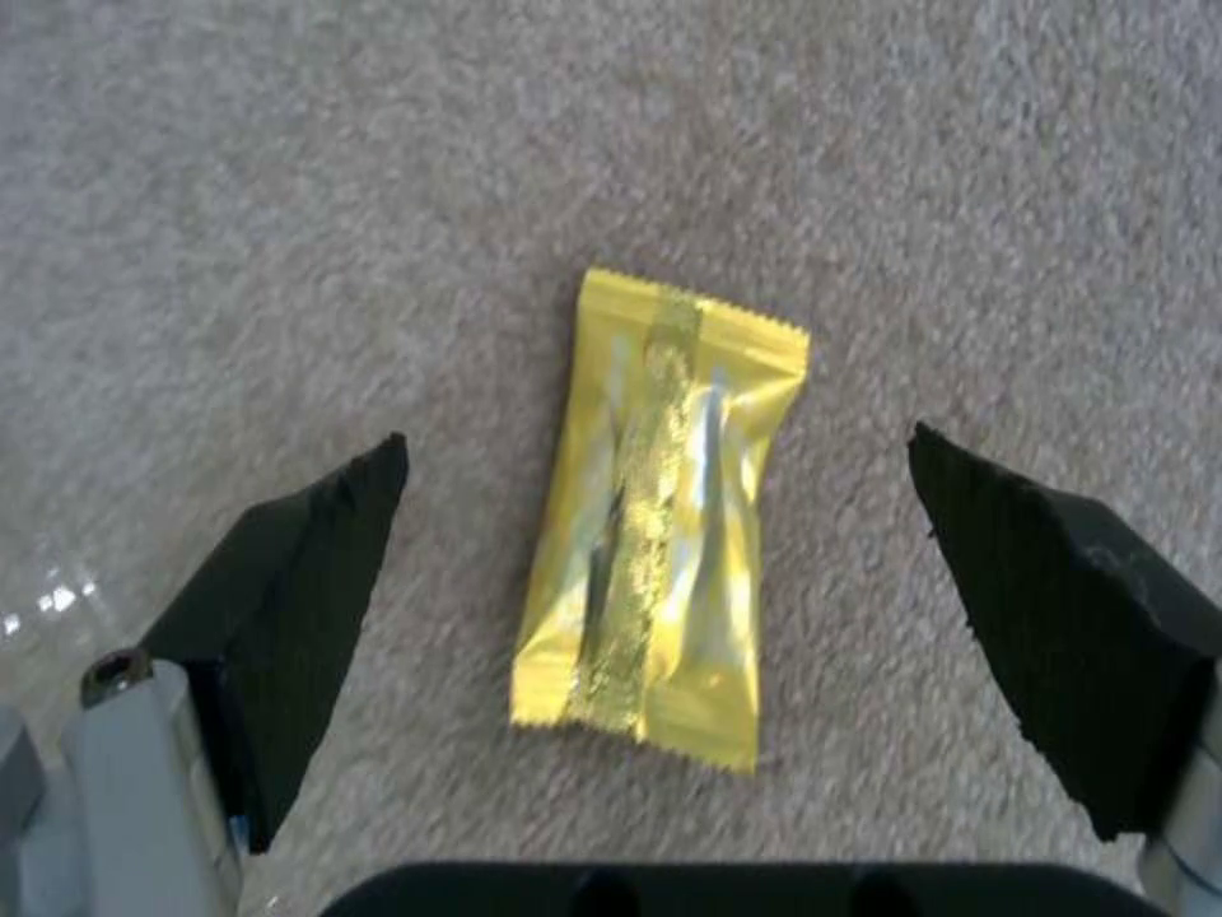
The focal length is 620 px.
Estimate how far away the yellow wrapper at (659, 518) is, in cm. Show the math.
True size ≈ 4.9 cm
Opposite edges: (548, 498), (758, 536)
Size in the image = √((758 - 548)² + (536 - 498)²) = 213 px
Distance = focal length × true size / size in the image = 620 × 4.9 / 213 = 14.3 cm
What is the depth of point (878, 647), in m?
0.150
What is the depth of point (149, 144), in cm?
15.0
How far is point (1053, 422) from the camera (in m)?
0.152
